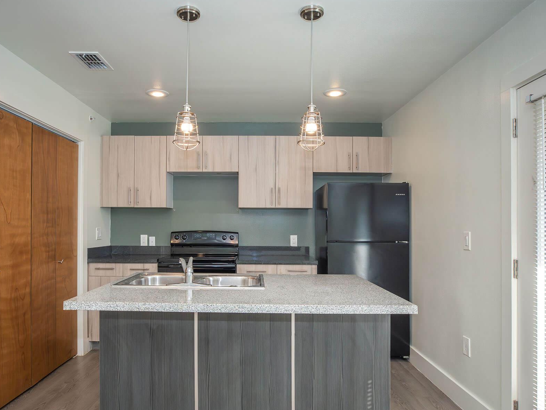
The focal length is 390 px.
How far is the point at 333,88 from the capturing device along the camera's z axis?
11.1 ft

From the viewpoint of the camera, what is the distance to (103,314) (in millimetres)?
1969

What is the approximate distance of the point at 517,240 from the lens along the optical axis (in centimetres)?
222

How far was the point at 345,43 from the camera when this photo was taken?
8.44ft

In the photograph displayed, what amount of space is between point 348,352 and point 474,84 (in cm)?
193

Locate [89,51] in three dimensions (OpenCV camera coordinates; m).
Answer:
(-1.24, -1.03, 2.65)

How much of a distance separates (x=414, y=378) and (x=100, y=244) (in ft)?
10.9

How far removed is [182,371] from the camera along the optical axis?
1.97 metres

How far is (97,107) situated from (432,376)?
3949 mm

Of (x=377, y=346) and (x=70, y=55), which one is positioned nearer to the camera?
(x=377, y=346)

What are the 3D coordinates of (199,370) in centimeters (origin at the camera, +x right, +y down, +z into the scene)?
(-38, 86, 197)

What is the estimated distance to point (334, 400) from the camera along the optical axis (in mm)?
1977

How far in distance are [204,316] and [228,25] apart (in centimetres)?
166

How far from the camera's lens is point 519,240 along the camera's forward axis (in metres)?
2.20

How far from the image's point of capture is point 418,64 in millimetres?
2937

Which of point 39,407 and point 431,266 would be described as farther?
point 431,266

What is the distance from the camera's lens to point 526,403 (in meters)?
2.09

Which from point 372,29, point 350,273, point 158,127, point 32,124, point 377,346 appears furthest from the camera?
point 158,127

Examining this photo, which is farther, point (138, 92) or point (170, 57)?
point (138, 92)

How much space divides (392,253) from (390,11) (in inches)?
84.9

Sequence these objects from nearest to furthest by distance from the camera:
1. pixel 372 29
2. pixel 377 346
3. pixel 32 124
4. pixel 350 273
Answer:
pixel 377 346
pixel 372 29
pixel 32 124
pixel 350 273

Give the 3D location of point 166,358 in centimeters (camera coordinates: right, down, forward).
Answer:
(-55, 80, 197)

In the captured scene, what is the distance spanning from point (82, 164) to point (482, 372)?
3.71 meters
